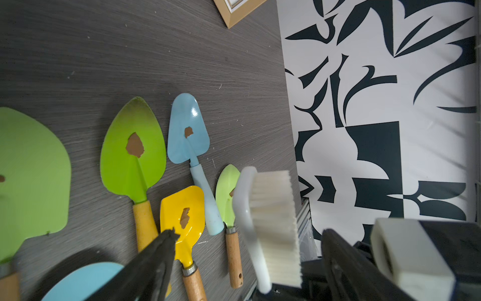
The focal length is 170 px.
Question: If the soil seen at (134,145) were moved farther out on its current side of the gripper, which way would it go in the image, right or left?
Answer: left

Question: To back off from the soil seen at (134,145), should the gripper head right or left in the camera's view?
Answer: right

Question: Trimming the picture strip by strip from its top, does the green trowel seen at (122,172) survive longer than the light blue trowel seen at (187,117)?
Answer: yes

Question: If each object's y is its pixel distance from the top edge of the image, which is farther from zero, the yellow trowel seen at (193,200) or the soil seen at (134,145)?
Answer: the yellow trowel

